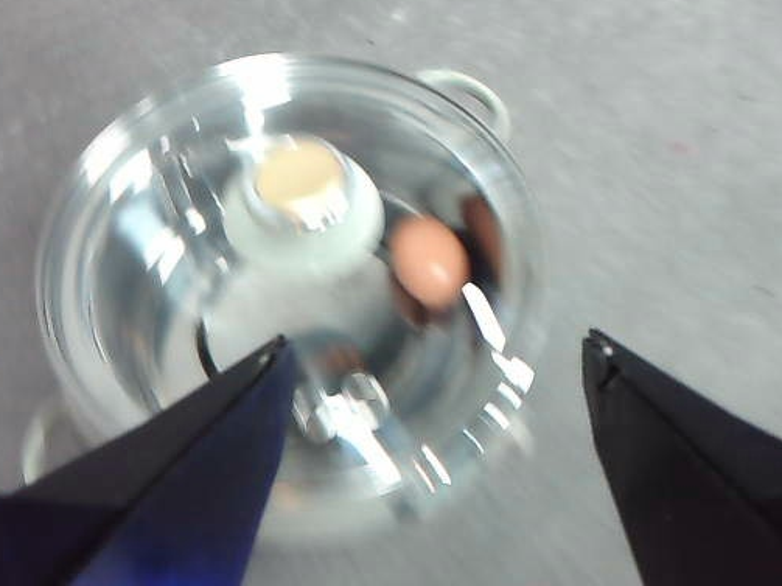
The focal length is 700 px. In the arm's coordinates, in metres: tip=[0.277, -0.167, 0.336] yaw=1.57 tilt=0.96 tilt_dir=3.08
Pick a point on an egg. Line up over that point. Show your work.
Egg: pixel (428, 251)
Going straight down, the gripper lands at: (392, 584)
Offset right in the image ≈ 0.014 m
Offset up in the image ≈ 0.166 m
Image right, in the arm's axes = (cos(yaw), sin(yaw)) = (cos(1.57), sin(1.57)) = (0.001, 1.000)
Image up, in the arm's axes = (-sin(yaw), cos(yaw)) = (-1.000, 0.001)
Move = offset right * image right + offset up * image up = 0.014 * (0.001, 1.000) + 0.166 * (-1.000, 0.001) = (-0.166, 0.014) m
New position = tip + move = (0.277, -0.167) + (-0.166, 0.014) = (0.111, -0.153) m
Distance to move = sqrt((-0.166)^2 + 0.014^2) = 0.167 m
Lined up before moving (within 0.02 m)? 0.167 >= 0.02, so no
